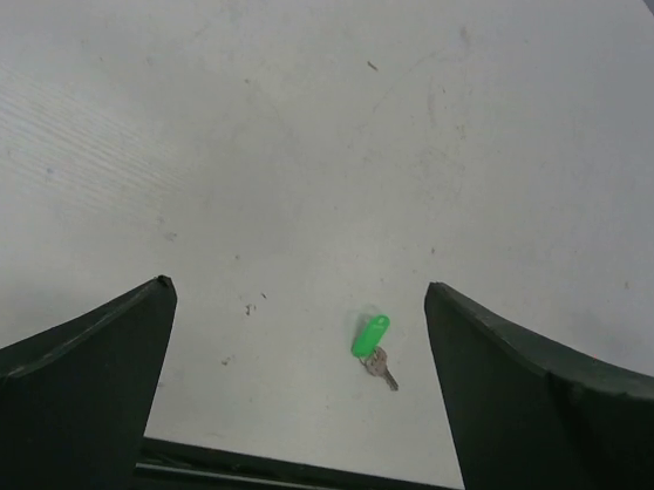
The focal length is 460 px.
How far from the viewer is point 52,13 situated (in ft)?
0.901

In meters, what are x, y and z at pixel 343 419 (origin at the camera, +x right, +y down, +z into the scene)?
(0.015, 0.156, 0.415)

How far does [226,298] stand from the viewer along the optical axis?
13.70 inches

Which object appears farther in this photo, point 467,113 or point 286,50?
point 467,113

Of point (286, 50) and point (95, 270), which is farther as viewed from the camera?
point (286, 50)

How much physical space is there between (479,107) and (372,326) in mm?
261

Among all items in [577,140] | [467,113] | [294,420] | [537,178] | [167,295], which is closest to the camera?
[167,295]

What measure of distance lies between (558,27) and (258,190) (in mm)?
441

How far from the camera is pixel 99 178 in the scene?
29.5cm

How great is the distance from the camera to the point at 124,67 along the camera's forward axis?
29.9 centimetres

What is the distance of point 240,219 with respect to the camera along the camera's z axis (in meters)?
0.350

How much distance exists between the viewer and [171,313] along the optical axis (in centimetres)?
14.7

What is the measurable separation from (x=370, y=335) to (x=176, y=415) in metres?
0.170

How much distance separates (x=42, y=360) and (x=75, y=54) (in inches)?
10.59

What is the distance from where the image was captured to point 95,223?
0.971 ft

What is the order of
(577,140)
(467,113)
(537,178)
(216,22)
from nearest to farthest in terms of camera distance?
(216,22) → (467,113) → (537,178) → (577,140)

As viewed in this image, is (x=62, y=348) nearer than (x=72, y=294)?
Yes

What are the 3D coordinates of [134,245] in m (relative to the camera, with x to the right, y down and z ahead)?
(-0.132, 0.000, 0.310)

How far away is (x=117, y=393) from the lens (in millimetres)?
108

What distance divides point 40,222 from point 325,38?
258 millimetres

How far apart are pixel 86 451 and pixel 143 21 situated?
29.5 cm

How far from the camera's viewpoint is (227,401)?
1.164 ft

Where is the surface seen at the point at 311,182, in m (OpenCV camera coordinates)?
(-0.013, -0.052, 0.381)
